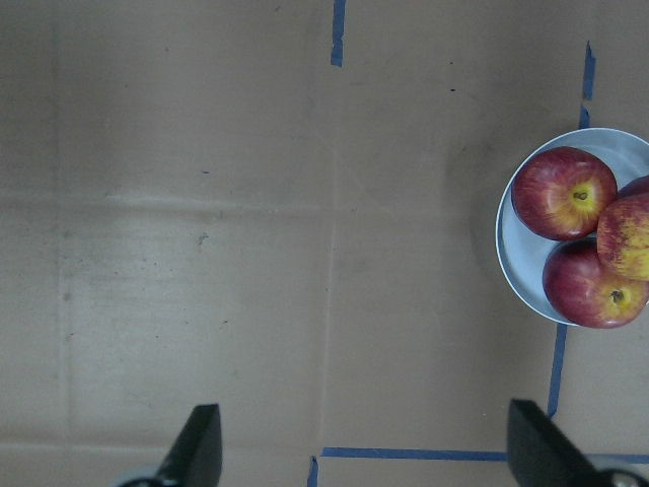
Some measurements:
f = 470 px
### What's the depth of the point at (190, 310) in this frame in m?
0.446m

### what's the real distance the point at (190, 310) to the point at (184, 184)
Answer in m.
0.119m

### Depth to the point at (384, 459), please. Answer in m.
0.471m

### The point at (315, 154) is how far from the point at (116, 386) in m?
0.292m

### Tell me how far it is between the point at (287, 239) and the point at (384, 459). Answer in m.
0.241m

### Does the point at (116, 386) lie beyond 0.8m of the camera? Write 1 for yes and 0 for no.
0

